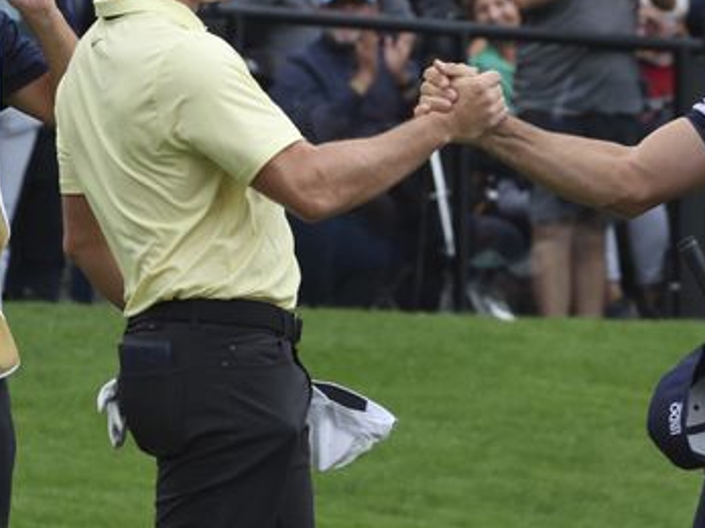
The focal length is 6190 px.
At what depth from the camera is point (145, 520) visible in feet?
66.3

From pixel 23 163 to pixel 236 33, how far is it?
120 cm

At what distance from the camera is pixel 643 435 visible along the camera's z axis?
23.6 m

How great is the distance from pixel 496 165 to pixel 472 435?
12.8ft

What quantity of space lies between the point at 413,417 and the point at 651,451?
912mm

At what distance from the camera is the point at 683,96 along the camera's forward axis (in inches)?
1092

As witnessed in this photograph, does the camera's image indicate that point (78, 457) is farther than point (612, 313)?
No

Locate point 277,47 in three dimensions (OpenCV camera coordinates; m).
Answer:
(-0.31, -0.90, 25.71)

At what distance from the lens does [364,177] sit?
41.0 ft

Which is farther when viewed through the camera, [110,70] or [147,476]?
[147,476]

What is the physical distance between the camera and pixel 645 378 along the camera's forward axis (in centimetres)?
2509

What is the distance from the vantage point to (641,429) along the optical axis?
78.6 ft

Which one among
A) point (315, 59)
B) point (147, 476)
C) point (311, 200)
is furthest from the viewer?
point (315, 59)

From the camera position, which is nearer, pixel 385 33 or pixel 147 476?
pixel 147 476

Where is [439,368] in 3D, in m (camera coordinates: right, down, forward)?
(0.35, 0.42, 24.71)

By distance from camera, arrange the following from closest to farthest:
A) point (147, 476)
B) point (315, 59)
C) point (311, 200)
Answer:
point (311, 200) < point (147, 476) < point (315, 59)

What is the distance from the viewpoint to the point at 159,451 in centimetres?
1263

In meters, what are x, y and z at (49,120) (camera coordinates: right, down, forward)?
(-0.67, -0.32, 13.83)

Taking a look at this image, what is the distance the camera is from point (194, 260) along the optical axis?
41.0 feet

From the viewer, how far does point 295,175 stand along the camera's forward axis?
40.4 ft

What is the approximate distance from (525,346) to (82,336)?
7.64 ft

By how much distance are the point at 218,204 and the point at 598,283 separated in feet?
49.3

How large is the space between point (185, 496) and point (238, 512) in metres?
0.11
